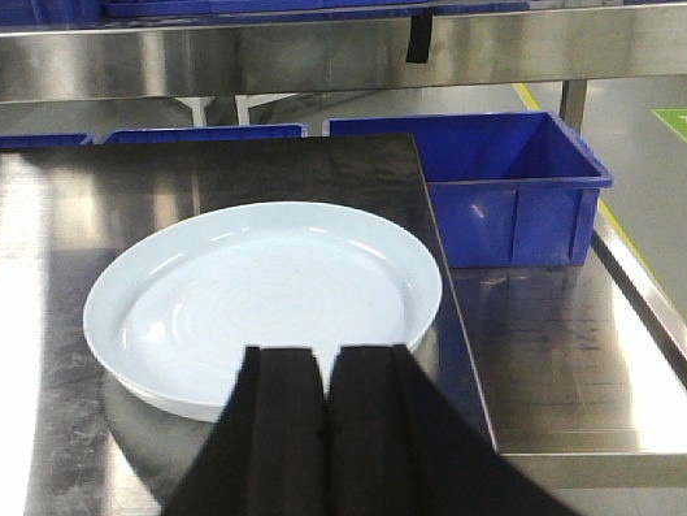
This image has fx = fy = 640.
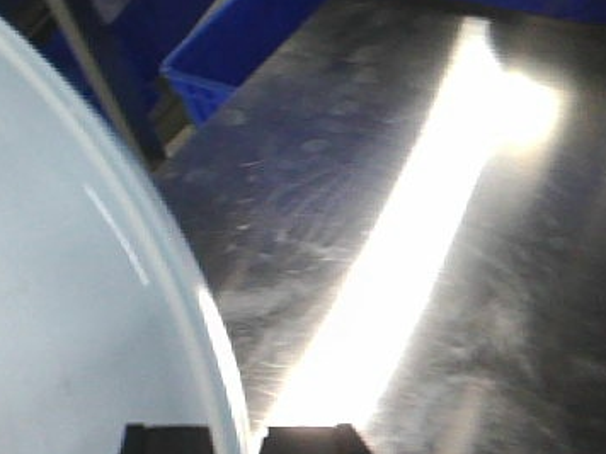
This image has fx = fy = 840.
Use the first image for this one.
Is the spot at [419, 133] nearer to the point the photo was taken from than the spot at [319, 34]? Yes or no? no
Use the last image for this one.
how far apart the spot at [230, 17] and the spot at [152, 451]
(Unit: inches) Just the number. 42.3
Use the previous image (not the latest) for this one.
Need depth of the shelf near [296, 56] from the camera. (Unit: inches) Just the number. 21.0
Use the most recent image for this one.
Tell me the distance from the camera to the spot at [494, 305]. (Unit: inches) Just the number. 18.2
